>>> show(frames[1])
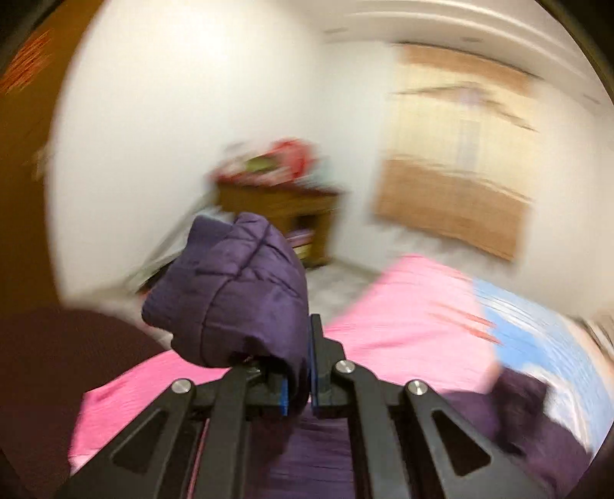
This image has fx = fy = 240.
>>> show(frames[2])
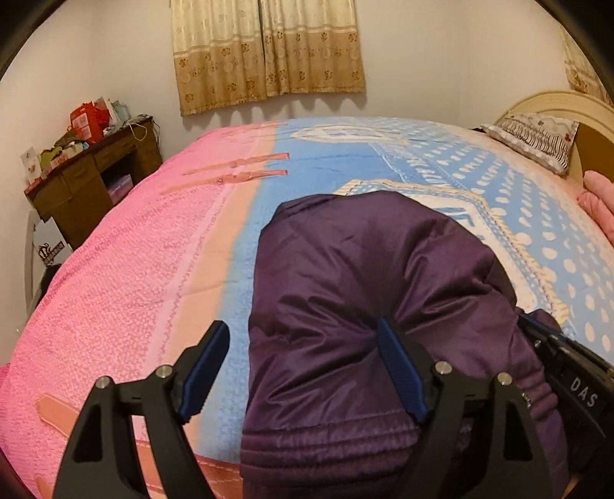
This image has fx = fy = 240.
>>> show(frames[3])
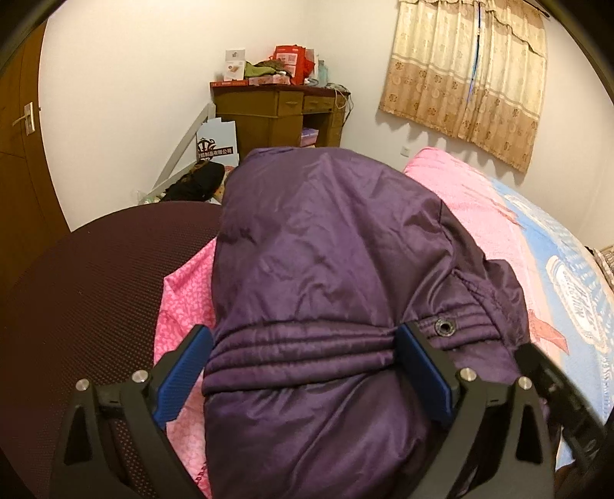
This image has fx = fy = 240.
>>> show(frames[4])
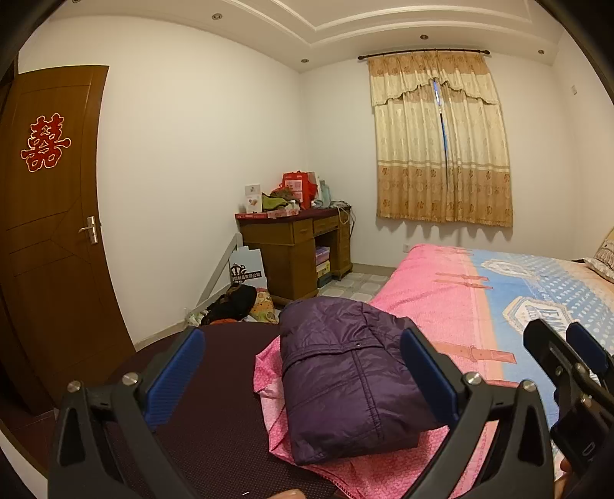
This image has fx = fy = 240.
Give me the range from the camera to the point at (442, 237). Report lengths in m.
2.1
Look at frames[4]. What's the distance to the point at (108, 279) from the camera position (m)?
1.0
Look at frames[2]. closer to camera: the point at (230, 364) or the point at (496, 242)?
point at (230, 364)
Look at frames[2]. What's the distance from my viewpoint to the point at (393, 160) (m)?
0.5
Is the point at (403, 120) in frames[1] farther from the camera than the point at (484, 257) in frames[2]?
Yes.
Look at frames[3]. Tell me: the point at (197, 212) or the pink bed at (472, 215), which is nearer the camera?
point at (197, 212)
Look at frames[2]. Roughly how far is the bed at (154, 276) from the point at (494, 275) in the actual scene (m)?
0.3
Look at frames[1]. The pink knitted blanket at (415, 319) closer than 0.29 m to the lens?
No.
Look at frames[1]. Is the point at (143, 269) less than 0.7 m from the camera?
No.
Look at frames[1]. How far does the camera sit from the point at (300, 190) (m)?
1.6
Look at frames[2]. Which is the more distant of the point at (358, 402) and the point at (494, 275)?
point at (494, 275)
